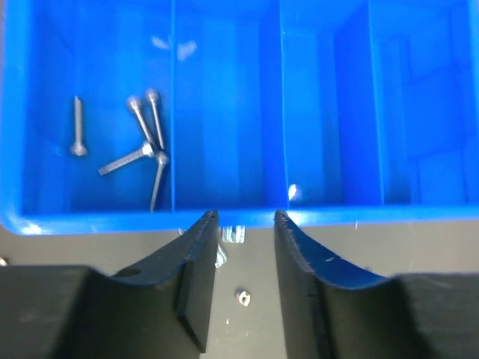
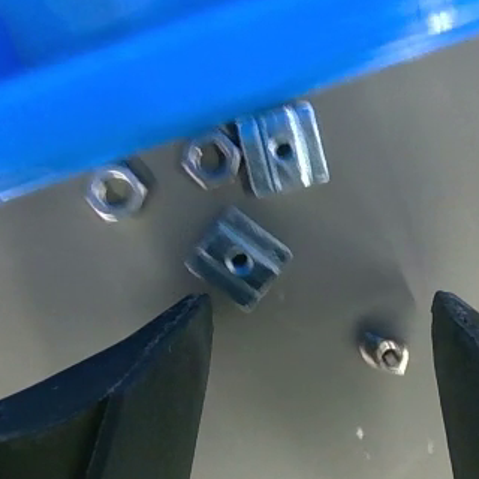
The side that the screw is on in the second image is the right.
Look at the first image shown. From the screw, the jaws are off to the right as seen in the photo.
